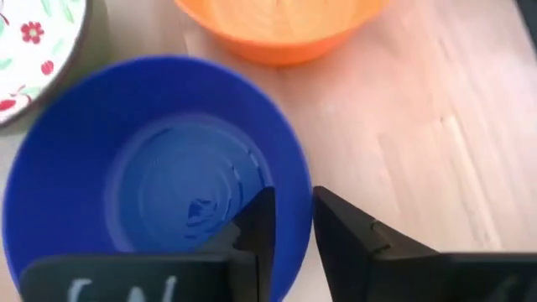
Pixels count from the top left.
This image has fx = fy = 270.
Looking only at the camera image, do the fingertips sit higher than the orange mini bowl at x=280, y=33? No.
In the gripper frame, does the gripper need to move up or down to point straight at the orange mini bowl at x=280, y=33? Up.
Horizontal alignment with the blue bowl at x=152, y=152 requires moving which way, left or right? Left.
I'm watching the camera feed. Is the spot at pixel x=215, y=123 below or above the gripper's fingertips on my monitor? Above.
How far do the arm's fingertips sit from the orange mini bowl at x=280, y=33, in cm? 10.4 cm.
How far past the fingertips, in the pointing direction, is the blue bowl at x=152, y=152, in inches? 1.3 in.
